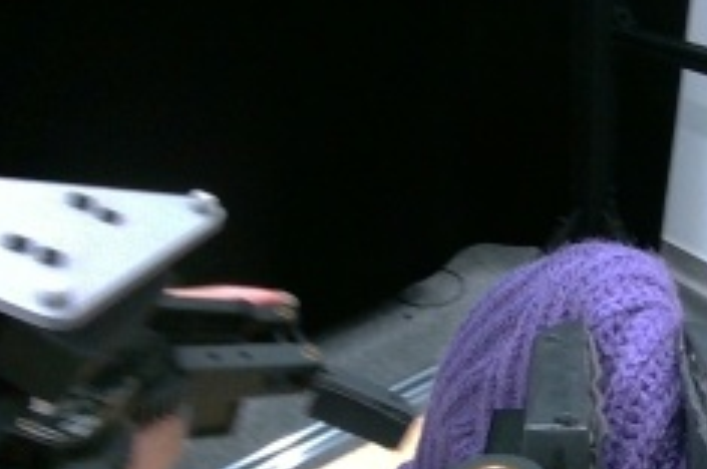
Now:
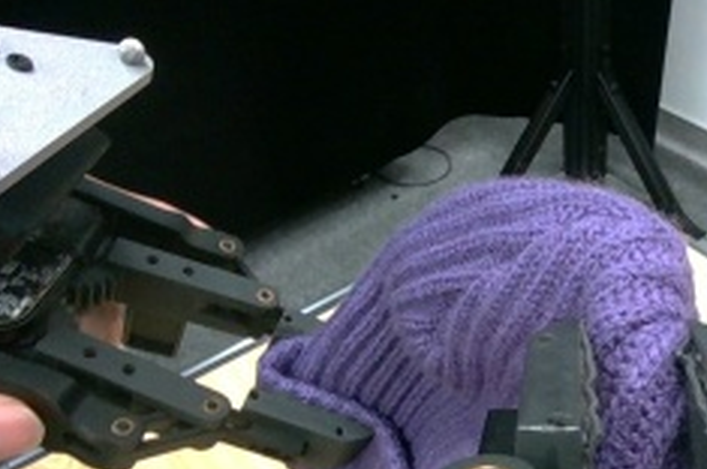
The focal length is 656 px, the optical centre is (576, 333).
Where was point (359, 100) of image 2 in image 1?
[382, 230]
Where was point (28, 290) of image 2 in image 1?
moved
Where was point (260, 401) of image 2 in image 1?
moved
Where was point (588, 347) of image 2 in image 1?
moved
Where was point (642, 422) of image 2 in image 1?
moved
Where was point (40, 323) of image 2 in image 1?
moved
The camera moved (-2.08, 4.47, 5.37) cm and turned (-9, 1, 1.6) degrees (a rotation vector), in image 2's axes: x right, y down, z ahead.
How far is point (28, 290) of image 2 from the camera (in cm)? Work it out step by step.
Same point in image 1: it moved, so can't triangulate
Depth ≈ 17.0 cm
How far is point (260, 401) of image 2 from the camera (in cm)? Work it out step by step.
Same point in image 1: it moved, so can't triangulate
Depth ≈ 19.3 cm
